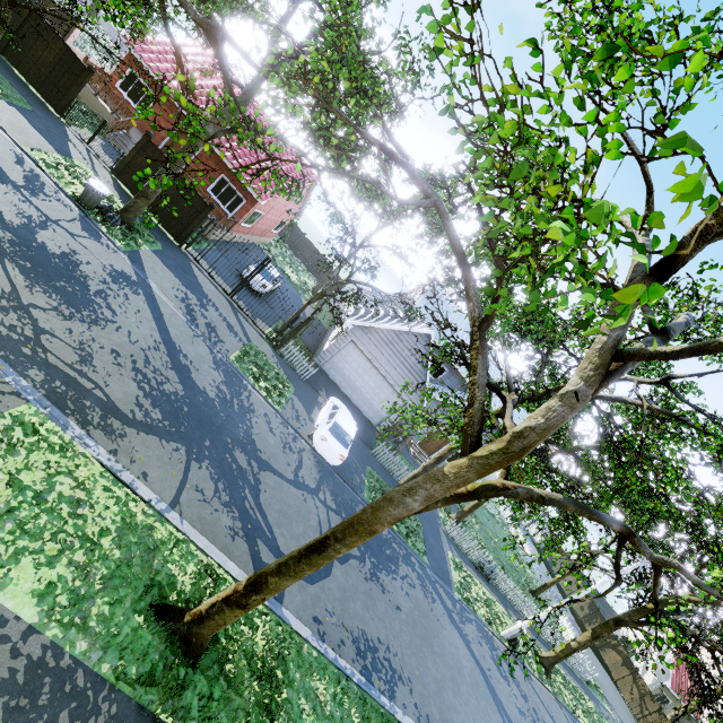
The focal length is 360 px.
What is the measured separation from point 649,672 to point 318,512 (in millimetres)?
42976

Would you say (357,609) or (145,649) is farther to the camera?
(357,609)

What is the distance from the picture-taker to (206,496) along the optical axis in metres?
9.16

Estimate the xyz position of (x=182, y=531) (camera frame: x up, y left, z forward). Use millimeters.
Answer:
(-3750, 3949, 7973)

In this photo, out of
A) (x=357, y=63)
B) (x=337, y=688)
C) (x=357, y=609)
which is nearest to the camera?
(x=357, y=63)

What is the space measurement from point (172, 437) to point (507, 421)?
27.1 ft

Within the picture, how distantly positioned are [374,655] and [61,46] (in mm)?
25450

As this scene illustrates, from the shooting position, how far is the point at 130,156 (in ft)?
52.6

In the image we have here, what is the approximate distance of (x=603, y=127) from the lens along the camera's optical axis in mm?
2422

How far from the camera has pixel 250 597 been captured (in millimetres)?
6105

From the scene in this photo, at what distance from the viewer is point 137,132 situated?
2031 cm

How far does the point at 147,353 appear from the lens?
426 inches

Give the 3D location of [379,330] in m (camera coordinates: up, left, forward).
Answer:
(1.71, -0.96, 19.89)

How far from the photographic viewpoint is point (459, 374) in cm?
2878

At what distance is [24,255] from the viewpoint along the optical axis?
30.9ft

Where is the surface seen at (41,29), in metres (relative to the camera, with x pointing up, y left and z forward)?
(13.65, 13.19, 14.88)

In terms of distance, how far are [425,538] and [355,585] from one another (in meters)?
7.92

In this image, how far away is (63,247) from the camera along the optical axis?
10852 mm

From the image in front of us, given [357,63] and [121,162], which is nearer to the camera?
[357,63]

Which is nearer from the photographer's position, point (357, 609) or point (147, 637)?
point (147, 637)

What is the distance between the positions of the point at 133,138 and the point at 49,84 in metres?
3.98

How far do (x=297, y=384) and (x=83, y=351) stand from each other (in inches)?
387

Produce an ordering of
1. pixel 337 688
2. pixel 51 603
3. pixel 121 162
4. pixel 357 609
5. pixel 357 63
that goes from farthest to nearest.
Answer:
pixel 121 162 → pixel 357 609 → pixel 337 688 → pixel 357 63 → pixel 51 603
